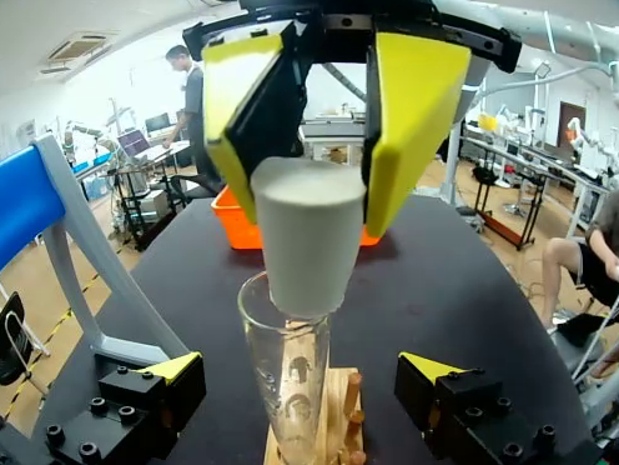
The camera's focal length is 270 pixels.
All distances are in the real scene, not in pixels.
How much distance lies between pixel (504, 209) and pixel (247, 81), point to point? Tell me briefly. ~3473 millimeters
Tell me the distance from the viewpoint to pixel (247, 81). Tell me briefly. 69 millimeters.
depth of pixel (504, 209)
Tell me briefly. Around 2577 millimeters.
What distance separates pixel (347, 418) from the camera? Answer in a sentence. I'd estimate 187 millimeters.
